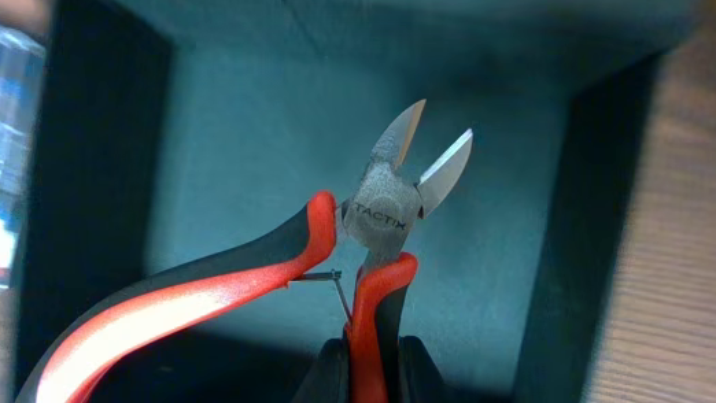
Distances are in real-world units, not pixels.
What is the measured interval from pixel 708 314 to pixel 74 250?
0.281 m

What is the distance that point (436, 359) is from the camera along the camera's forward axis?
0.216m

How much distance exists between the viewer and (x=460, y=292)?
214mm

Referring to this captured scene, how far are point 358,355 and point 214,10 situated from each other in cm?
14.6

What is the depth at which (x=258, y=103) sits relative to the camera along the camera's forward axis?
0.222 meters

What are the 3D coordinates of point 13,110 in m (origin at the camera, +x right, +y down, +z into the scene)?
(-0.175, -0.046, 0.229)

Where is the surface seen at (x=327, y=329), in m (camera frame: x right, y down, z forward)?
(-0.015, 0.064, 0.222)

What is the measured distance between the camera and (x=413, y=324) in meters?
0.217

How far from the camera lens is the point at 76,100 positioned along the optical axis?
0.167 m

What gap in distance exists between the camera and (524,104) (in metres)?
0.207

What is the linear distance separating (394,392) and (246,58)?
18.5cm

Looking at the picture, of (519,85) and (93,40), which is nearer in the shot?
(93,40)

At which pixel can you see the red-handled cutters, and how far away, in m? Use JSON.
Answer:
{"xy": [380, 213], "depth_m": 0.087}

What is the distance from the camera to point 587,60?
0.158 metres

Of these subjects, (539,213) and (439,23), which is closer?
(439,23)

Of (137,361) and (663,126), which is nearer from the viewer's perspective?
(663,126)

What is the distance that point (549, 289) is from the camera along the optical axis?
7.38 inches

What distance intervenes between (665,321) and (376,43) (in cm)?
18.5
